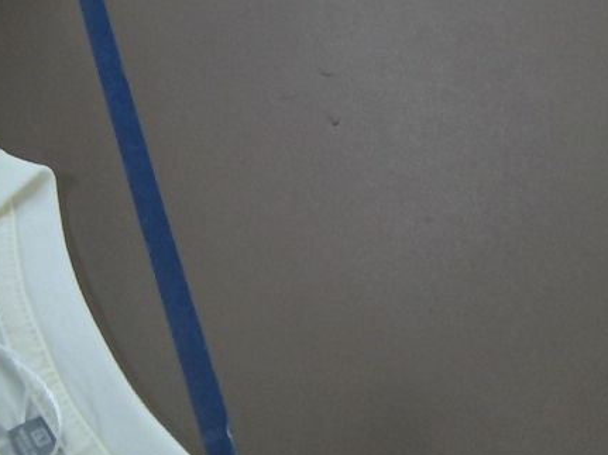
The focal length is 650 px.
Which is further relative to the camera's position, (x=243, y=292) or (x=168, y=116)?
(x=168, y=116)

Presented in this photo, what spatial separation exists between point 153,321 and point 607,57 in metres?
0.190

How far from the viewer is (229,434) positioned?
0.670ft

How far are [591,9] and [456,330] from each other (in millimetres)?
137

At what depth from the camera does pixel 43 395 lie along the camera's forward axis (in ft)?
0.698

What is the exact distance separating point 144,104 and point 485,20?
13.5 centimetres

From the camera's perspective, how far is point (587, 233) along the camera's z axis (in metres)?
0.219

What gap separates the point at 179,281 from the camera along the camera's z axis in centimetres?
22.5

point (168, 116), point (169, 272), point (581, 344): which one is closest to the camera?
point (581, 344)

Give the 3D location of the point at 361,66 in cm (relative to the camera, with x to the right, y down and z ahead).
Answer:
(2.2, -6.1, 25.1)

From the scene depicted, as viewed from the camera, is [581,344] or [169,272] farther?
[169,272]

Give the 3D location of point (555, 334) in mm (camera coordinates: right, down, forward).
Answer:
(80, 34, 207)

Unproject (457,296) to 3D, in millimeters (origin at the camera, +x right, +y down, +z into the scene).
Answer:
(51, 23, 215)

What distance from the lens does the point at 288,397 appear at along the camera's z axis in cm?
20.7

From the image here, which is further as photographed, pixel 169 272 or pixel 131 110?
pixel 131 110

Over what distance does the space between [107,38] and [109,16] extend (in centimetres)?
1.1

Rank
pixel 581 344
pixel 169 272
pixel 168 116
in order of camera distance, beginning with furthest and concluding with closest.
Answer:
pixel 168 116 > pixel 169 272 > pixel 581 344

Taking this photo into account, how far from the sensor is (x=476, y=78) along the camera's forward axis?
24.5 centimetres

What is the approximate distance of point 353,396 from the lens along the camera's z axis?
20.5 centimetres

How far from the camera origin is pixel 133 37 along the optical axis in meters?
0.266

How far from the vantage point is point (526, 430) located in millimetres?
196

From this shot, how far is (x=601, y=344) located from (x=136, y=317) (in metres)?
0.152
